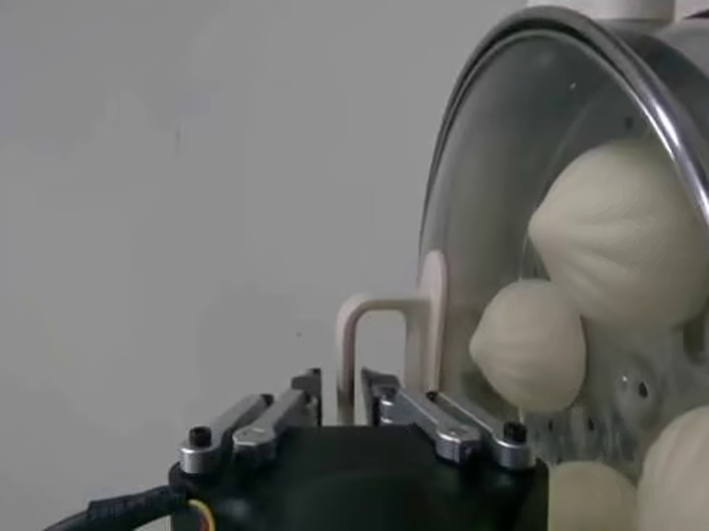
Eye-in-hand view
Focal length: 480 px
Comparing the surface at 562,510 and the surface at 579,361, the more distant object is the surface at 579,361.
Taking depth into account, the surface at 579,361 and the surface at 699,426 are 4.5 inches apart.
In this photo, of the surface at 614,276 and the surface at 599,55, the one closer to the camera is the surface at 599,55.
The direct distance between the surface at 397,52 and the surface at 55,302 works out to 18.5 inches.
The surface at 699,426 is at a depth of 5.5 inches.
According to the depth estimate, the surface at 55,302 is 20.3 inches from the camera.
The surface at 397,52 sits 20.0 inches from the camera.
